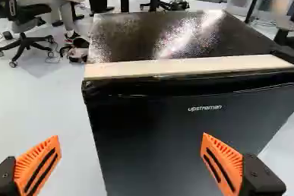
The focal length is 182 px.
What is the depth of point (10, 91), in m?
1.597
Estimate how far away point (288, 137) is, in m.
1.202
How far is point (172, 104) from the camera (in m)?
0.353
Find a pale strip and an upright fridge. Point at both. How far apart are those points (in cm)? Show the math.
Pale strip: at (185, 68), depth ≈ 36.1 cm
Upright fridge: at (185, 137), depth ≈ 42.8 cm
Gap across the image ≈ 15.3 cm
Depth gap = 42.8 − 36.1 = 6.7 cm
Total distance = √(gap across the image² + depth gap²) = √(15.3² + 6.7²) = 16.7 cm
